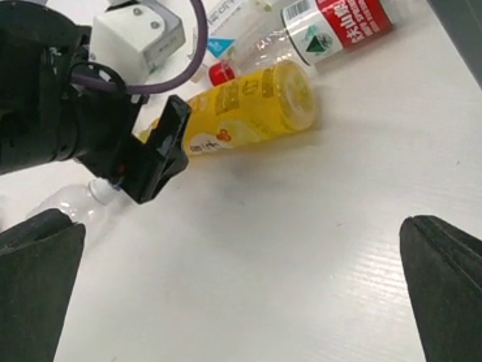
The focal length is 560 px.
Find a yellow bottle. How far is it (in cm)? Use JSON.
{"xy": [258, 108], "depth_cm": 52.0}
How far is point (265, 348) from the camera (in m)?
0.497
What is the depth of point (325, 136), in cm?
54.8
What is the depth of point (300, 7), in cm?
54.8
